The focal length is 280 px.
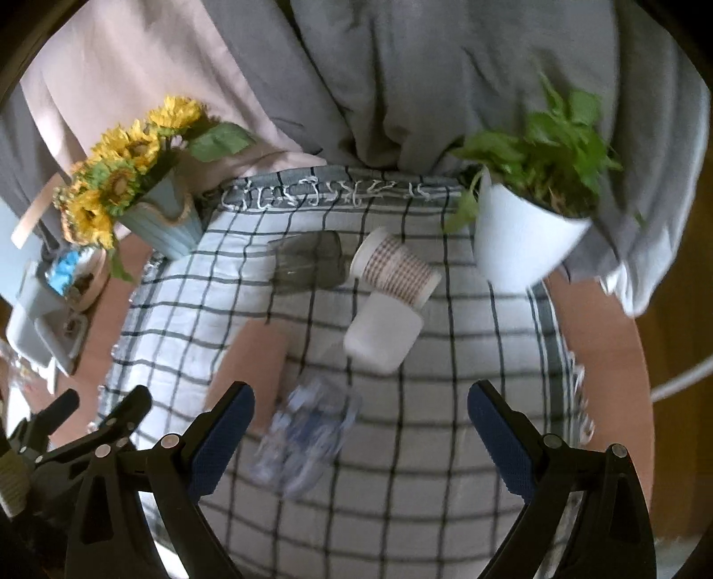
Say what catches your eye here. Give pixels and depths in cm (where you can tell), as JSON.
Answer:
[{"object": "green plant", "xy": [557, 152], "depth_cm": 19.1}, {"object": "white cup", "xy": [382, 332], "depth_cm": 26.5}, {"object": "checked paper cup", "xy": [397, 267], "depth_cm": 30.1}, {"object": "dark see-through cup", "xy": [309, 263]}, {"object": "clear printed glass", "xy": [308, 436]}]

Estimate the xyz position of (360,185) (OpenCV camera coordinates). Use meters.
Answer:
(0.000, -0.199, 0.421)

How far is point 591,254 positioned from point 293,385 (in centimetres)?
45.0

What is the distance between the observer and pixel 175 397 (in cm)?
29.8

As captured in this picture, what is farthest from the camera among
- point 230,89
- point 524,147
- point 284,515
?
point 230,89

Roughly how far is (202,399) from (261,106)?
18.95 inches

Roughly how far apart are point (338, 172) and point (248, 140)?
16.1 centimetres

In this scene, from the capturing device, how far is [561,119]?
168mm

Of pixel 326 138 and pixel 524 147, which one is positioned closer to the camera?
pixel 524 147

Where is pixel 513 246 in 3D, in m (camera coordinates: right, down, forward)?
(0.170, -0.066, 0.266)

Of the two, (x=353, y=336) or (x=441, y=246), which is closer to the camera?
(x=353, y=336)

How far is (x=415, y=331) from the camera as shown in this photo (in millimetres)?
272

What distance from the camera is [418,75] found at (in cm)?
22.5

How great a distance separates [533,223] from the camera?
0.731 feet

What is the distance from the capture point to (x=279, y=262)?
0.391m

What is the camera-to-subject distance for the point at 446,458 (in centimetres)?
24.6

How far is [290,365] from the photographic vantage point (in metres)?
0.311

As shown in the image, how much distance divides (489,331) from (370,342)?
0.519 ft
